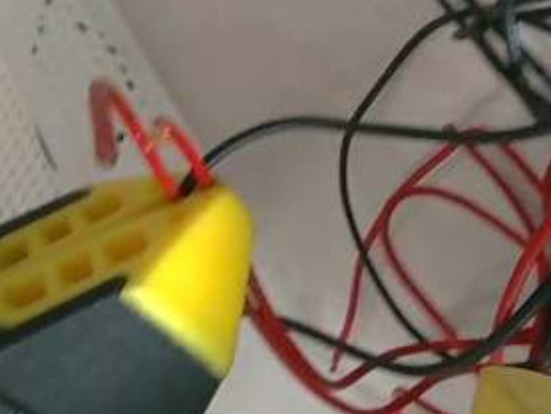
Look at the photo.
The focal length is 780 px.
[INFO] pixel (132, 291) z distance from camera (centimeters): 15.9
[INFO] viewer distance to pixel (156, 231) (centimeters): 17.4
[INFO] extra camera distance pixel (273, 223) compared to pixel (150, 221) (centimeters): 16.5
[INFO] pixel (323, 200) camera distance (centimeters): 32.4
[INFO] viewer distance to pixel (394, 259) (centimeters): 30.5
[INFO] distance from camera to pixel (430, 152) (centimeters): 28.8
[INFO] true distance pixel (156, 231) to pixel (132, 291) (centimeters): 2.0
